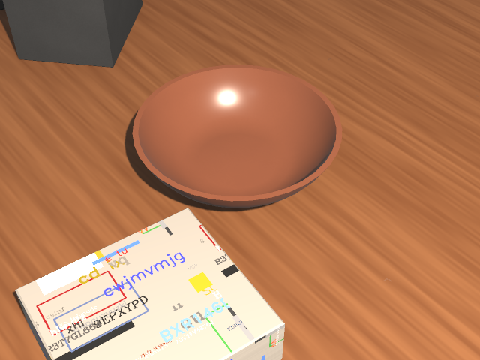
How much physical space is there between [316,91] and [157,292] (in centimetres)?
15.6

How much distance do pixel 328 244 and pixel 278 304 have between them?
0.044 m

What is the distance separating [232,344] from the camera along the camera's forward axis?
0.262 m

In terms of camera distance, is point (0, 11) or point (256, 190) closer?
point (256, 190)

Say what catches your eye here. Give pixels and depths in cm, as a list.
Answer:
- box (153, 301): 27.6 cm

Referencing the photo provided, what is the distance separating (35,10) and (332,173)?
8.24 inches

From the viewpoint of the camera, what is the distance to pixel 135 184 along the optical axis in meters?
0.365

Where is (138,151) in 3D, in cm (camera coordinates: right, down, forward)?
(-5.1, -1.5, 34.1)

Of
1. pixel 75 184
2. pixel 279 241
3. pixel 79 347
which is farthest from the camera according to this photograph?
pixel 75 184

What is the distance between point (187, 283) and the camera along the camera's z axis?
0.283 m

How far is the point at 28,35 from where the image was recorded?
1.416 ft

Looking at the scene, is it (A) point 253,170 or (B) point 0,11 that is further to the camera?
(B) point 0,11

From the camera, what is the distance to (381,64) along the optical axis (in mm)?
444

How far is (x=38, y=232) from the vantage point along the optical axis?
340 mm

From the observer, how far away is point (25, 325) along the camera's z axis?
0.990ft

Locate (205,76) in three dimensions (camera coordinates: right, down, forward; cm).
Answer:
(-2.0, -6.0, 39.0)

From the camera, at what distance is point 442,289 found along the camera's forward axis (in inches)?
12.45
